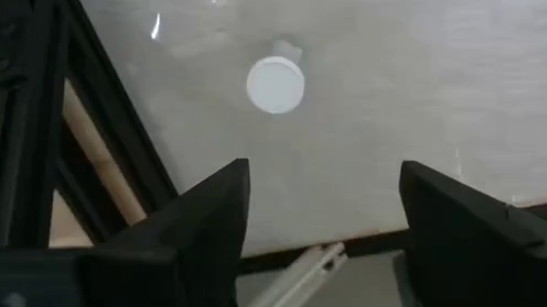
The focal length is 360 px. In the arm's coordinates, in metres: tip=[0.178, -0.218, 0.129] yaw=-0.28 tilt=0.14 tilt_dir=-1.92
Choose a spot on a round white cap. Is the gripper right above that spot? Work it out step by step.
Round white cap: at (275, 77)
Where the gripper would land: (313, 48)
Offset right in the image ~ -0.020 m
Offset up in the image ~ 0.004 m
Image right, in the arm's axes = (cos(yaw), sin(yaw)) = (cos(-0.28), sin(-0.28)) = (0.961, -0.276)
Image up, in the arm's axes = (-sin(yaw), cos(yaw)) = (0.276, 0.961)
Move = offset right * image right + offset up * image up = -0.020 * (0.961, -0.276) + 0.004 * (0.276, 0.961) = (-0.018, 0.009) m
Target = tip + move = (0.178, -0.218) + (-0.018, 0.009) = (0.160, -0.209) m
Distance to move = sqrt((-0.018)**2 + 0.009**2) = 0.02012 m
Lined up (within 0.02 m)? 0.02012 >= 0.02, so no
